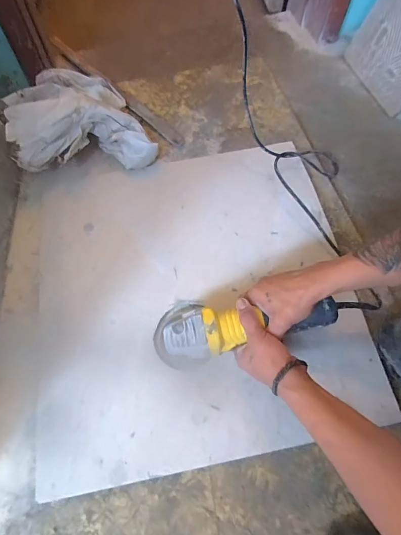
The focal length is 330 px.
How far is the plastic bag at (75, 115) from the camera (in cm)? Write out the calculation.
Edge pixels: (4, 134), (144, 130)
True size: about 32.4 cm
Size in pixels = sqrt((144 - 4)^2 + (134 - 130)^2) = 140 px
Depth = focal length * true size / size in pixels = 330 * 32.4 / 140 = 76.4 cm
